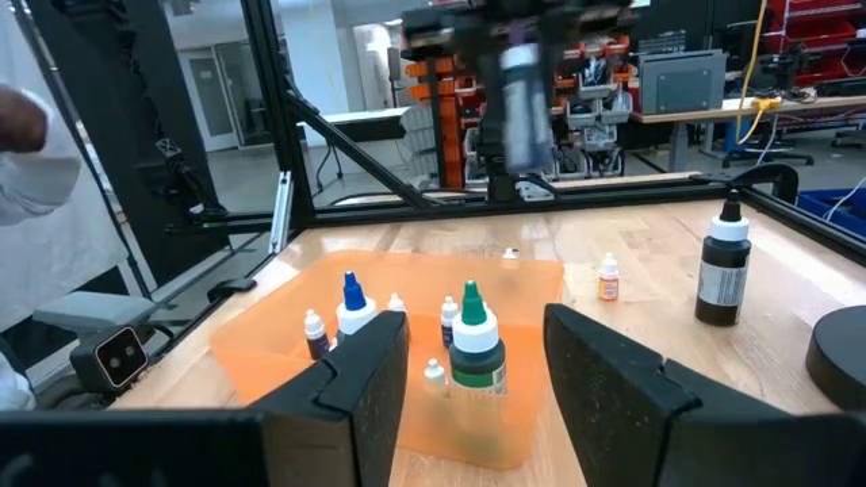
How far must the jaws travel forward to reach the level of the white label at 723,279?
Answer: 24.6 centimetres in the pointing direction.
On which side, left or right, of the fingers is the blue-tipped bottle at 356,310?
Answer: Left, no doubt.
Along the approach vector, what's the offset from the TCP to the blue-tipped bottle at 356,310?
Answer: About 16.6 centimetres along the axis.
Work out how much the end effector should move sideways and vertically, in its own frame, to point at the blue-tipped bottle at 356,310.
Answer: Shift 6.3 centimetres left and 9.0 centimetres down.
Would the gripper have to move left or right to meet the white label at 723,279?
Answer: Right for the white label at 723,279.
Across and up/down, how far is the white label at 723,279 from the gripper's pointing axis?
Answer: It's 23.9 centimetres right and 10.4 centimetres down.
